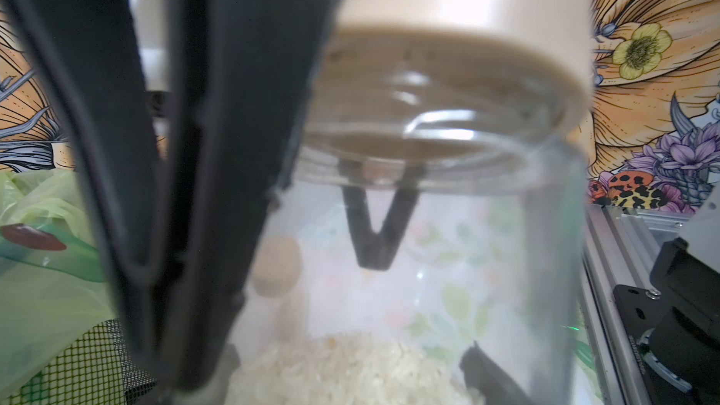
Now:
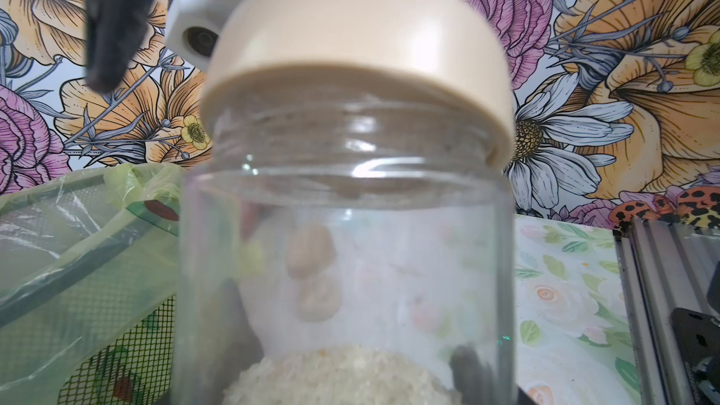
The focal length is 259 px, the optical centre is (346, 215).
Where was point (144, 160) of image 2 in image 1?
[51, 166]
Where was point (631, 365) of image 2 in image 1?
[585, 345]
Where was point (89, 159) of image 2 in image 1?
out of view
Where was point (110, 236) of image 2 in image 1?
out of view
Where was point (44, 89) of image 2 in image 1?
out of view
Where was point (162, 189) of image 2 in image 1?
[36, 208]
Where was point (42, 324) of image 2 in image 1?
out of view
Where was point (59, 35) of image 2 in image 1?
out of view
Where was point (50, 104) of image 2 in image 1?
out of view
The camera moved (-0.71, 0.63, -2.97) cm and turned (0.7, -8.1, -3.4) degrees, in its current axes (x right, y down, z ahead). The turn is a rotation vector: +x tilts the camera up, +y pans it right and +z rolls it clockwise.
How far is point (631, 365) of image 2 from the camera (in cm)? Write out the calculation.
In image 1: (585, 345)
Lens distortion: small, but non-square pixels can throw off triangulation
Estimated depth ~ 29.2 cm
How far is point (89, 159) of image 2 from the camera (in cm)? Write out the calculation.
In image 1: out of view, so can't triangulate
Estimated depth ~ 42.3 cm
